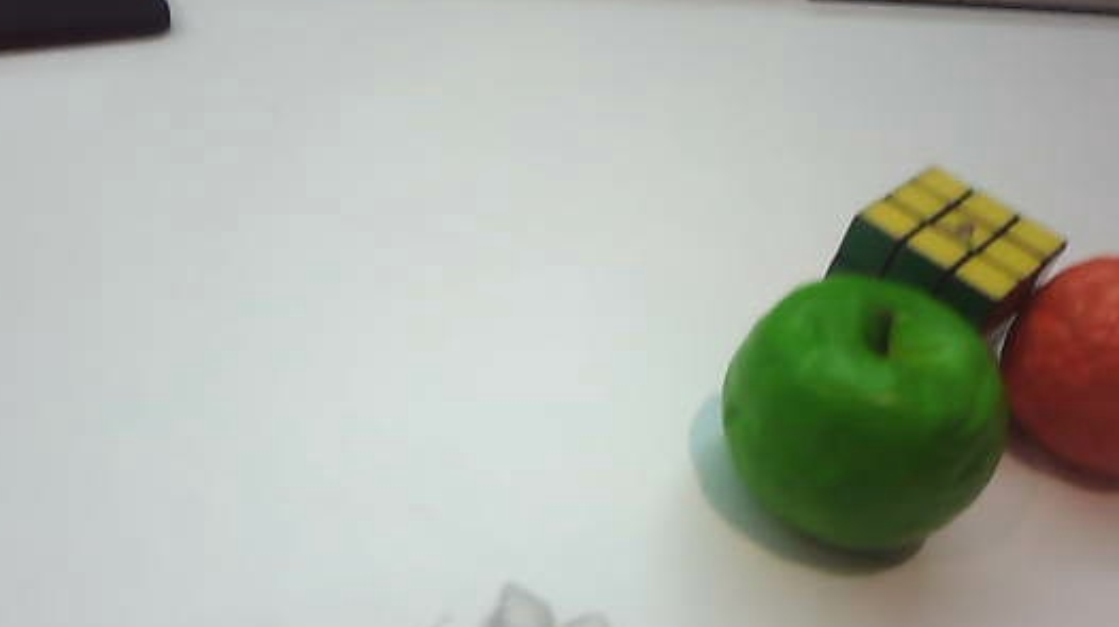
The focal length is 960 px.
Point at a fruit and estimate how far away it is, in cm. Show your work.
Position in the image: (864, 390)
Edges: (748, 335), (980, 490)
Apparent span = √((980 - 748)² + (490 - 335)²) = 279 px
Physical span ≈ 7.6 cm
Depth = focal length × physical span / apparent span = 960 × 7.6 / 279 = 26.2 cm
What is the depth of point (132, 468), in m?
0.281
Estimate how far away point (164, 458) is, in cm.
28.6
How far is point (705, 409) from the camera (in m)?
0.336
